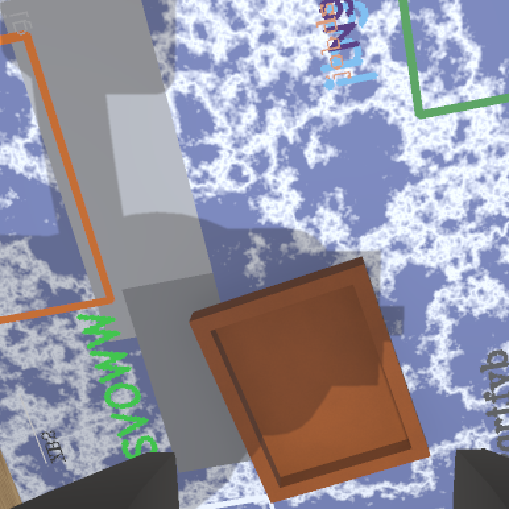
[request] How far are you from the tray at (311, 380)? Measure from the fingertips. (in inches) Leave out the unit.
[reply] 7.5
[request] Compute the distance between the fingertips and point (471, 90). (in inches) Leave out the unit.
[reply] 7.9
